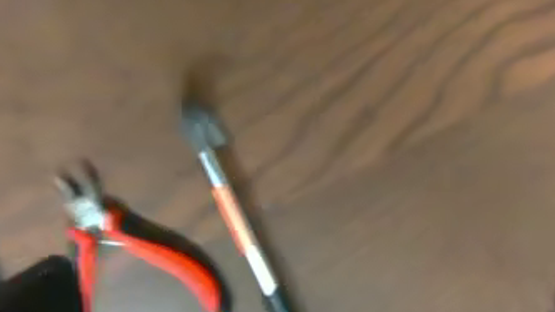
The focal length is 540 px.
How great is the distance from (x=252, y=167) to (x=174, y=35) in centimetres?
8.2

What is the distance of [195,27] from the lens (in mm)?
289

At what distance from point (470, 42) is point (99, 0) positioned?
210 millimetres

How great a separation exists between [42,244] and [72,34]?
0.351ft

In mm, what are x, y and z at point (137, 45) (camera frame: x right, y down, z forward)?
(-73, -58, 285)

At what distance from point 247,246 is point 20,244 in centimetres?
11.2

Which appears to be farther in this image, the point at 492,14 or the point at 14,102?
the point at 492,14

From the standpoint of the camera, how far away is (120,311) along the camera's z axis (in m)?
0.285

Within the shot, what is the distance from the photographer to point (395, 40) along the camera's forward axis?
0.303 meters

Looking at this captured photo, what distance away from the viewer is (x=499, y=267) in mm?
312

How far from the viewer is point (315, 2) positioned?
297mm

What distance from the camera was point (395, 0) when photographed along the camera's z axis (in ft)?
0.994

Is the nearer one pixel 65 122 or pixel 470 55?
pixel 65 122

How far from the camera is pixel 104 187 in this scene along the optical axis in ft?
0.932

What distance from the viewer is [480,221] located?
310 mm

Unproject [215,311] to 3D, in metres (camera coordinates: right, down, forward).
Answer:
(-0.031, 0.079, 0.290)

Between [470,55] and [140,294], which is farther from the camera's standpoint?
[470,55]

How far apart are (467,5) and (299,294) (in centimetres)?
19.2

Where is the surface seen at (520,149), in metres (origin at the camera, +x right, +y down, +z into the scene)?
(0.145, -0.004, 0.313)

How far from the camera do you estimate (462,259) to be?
0.309m

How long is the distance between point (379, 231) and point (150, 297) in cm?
12.5
